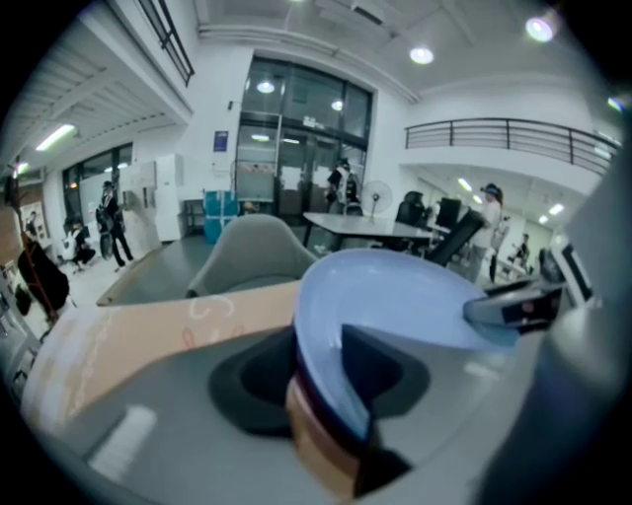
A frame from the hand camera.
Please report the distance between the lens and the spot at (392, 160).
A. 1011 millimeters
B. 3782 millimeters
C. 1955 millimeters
B.
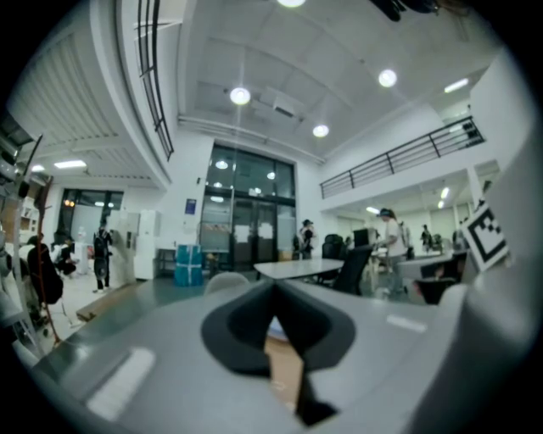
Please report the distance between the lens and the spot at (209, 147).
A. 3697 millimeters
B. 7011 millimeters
A.
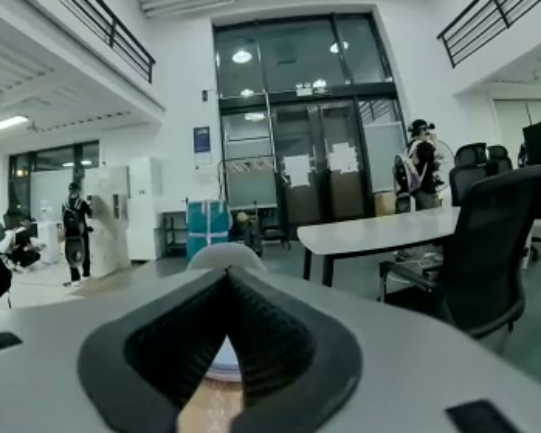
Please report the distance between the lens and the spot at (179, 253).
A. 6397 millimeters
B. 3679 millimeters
B.
